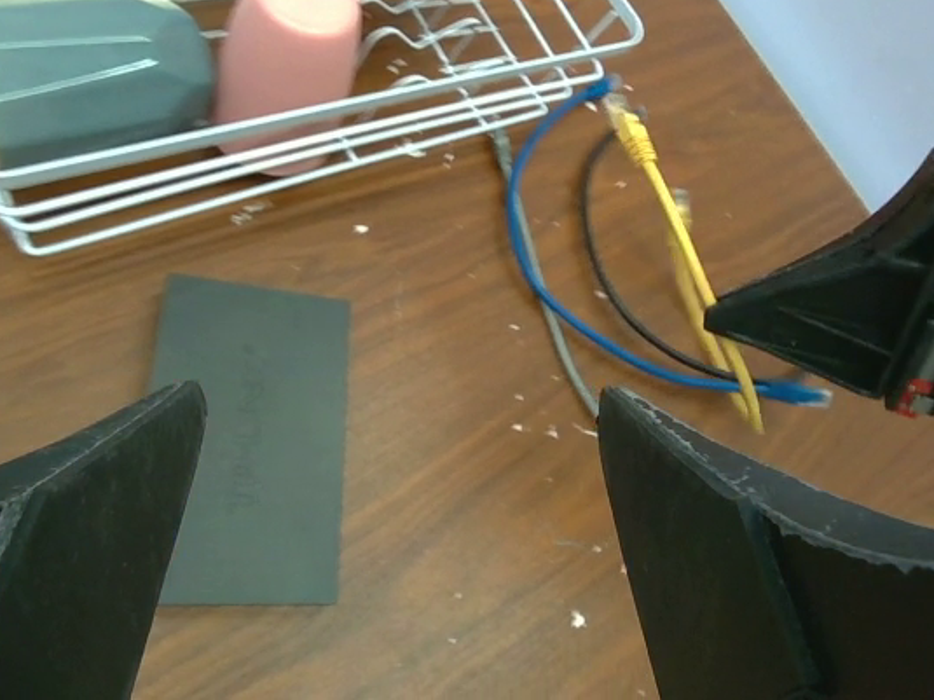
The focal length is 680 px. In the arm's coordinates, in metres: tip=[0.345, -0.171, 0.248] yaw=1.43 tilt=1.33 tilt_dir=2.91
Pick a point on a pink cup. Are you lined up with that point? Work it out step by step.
Pink cup: pixel (294, 28)
Going straight down, the gripper lands at: (259, 526)
Error right in the picture ≈ -0.022 m (measured in the arm's xy plane; from this camera angle, the point appears right of the landing spot)
Error up in the picture ≈ 0.209 m
Picture right, in the arm's axes = (cos(yaw), sin(yaw)) = (cos(1.43), sin(1.43)) = (0.140, 0.990)
Picture up, in the arm's axes = (-sin(yaw), cos(yaw)) = (-0.990, 0.140)
Move = error right · picture right + error up · picture up = -0.022 · (0.140, 0.990) + 0.209 · (-0.990, 0.140) = (-0.210, 0.007) m
Target = tip + move = (0.345, -0.171) + (-0.210, 0.007) = (0.135, -0.164) m
Length of the move = √((-0.210)² + 0.007²) = 0.210 m
Lined up (within 0.02 m)? 0.210 ≥ 0.02, so no
